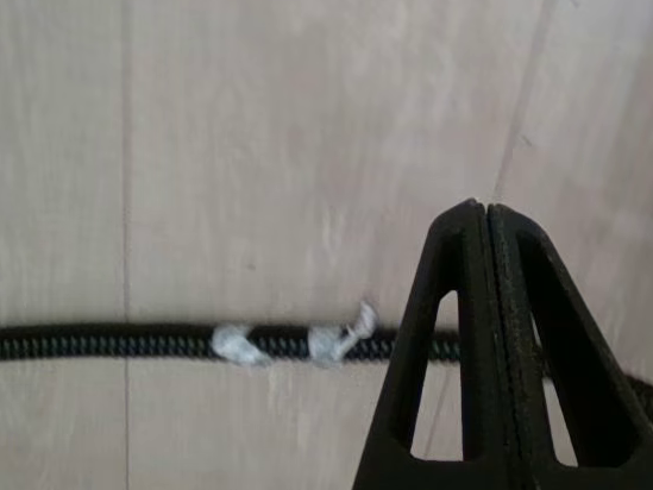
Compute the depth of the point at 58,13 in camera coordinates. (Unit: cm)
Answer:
The point at 58,13 sits about 41.9cm away.
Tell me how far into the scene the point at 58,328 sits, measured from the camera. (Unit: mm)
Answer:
Looks like 511mm.
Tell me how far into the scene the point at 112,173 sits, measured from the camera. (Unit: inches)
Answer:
About 18.1in from the camera.
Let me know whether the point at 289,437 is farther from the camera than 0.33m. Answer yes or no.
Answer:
yes
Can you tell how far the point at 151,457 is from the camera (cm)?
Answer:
Close to 56.7cm.
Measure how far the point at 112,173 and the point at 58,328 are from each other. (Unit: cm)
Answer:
About 11.7cm, straight-line.
